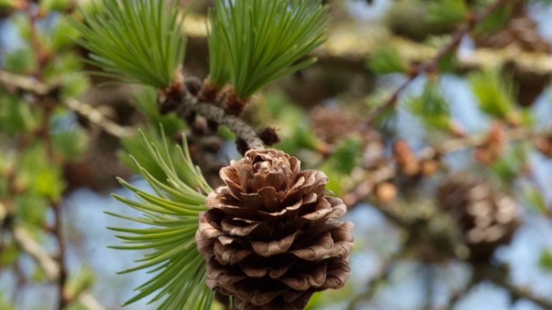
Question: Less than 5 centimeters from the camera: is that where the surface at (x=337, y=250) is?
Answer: no

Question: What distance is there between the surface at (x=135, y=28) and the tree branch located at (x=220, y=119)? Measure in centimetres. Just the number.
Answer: 2.2

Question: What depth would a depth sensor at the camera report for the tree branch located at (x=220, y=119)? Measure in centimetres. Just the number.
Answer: 15.0

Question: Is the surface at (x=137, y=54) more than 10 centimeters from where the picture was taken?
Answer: yes

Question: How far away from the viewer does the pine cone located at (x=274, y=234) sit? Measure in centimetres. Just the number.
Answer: 13.2

